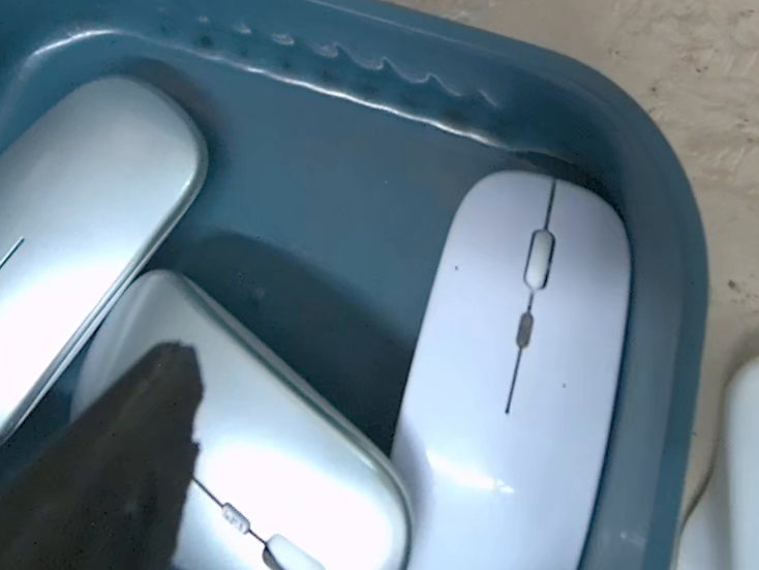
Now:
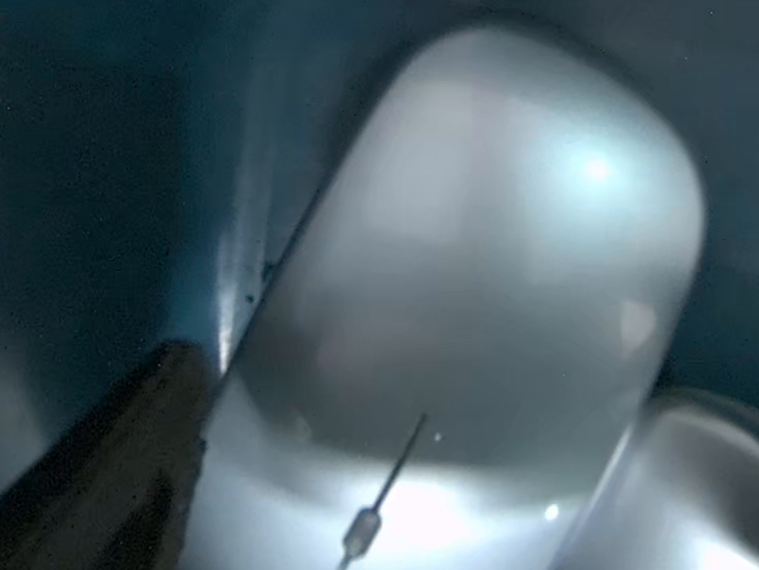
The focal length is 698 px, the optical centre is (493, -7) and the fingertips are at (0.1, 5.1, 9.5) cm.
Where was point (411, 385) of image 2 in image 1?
[20, 225]
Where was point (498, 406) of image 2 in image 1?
[54, 242]
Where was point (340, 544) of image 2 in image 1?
out of view
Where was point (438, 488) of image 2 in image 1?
[11, 279]
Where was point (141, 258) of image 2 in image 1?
out of view
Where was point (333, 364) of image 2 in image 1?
out of view
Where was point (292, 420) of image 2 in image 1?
out of view
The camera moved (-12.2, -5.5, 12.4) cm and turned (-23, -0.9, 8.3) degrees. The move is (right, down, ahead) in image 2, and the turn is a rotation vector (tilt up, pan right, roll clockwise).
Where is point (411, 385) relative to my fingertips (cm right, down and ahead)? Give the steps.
Same point in image 1: (20, 225)
Lens distortion: small
Without the rotation = (20, 225) rotated by (23, 0.9, -8.3) degrees = (82, -4)
Shift in y = -4 - 385 = -389 px
Pixels from centre = -4 - (-7) = 3 px
Depth = (focal length × move down - pixels from centre × move ahead) / shift = (698 × (-5.5) - 3 × 12.4) / (-389) = (-3839 - 37.2) / (-389) = -3876.2 / (-389) = 10.0 cm
Right of the camera ≈ -1.2 cm
Down from the camera ≈ 5.2 cm
From the fingertips = (right, down, depth) - fingertips = (-1.2, 5.2, 10.0) - (0.1, 5.1, 9.5) = (-1.3, 0.1, 0.5) cm
Would closing now pinch that exact spot? yes
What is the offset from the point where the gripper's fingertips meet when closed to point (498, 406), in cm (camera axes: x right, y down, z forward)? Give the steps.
Same point in image 1: (54, 242)
Lens distortion: small
Without the rotation = (54, 242) rotated by (23, 0.9, -8.3) degrees = (118, 6)
Shift in y = 6 - 406 = -400 px
Pixels from centre = 6 - (-7) = 13 px
Depth = (focal length × move down - pixels from centre × move ahead) / shift = (698 × (-5.5) - 13 × 12.4) / (-400) = (-3839 - 161.2) / (-400) = -4000.2 / (-400) = 10.0 cm
Right of the camera ≈ 0.1 cm
Down from the camera ≈ 5.5 cm
From the fingertips = (right, down, depth) - fingertips = (0.1, 5.5, 10.0) - (0.1, 5.1, 9.5) = (0.0, 0.4, 0.5) cm
Would closing now pinch that exact spot? yes
